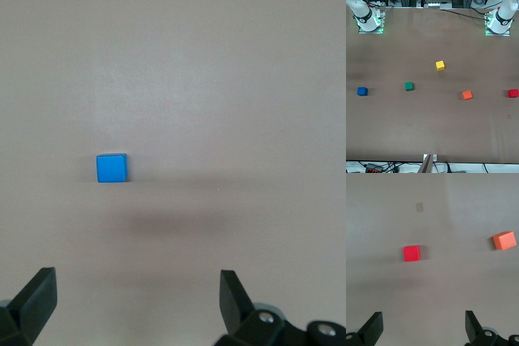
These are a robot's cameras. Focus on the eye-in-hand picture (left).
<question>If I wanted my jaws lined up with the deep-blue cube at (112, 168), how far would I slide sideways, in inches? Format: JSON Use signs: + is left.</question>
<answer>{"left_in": 3}</answer>
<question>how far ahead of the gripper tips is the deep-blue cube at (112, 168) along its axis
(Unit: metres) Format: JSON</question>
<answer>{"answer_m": 0.35}</answer>
